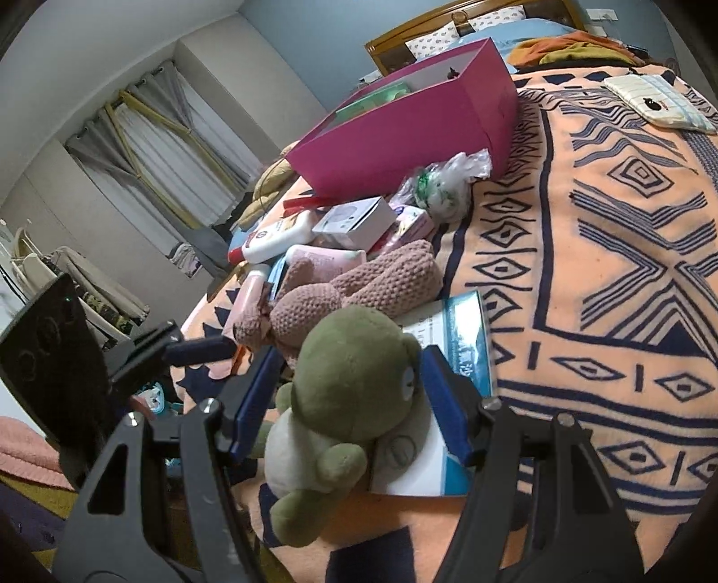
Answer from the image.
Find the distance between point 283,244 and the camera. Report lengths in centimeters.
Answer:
34.8
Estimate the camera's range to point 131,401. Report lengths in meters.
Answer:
0.154
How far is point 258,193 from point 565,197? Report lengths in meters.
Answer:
1.204
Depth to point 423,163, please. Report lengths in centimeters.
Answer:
25.9
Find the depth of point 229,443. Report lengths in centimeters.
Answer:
6.1
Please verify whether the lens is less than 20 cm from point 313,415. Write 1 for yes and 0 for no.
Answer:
1
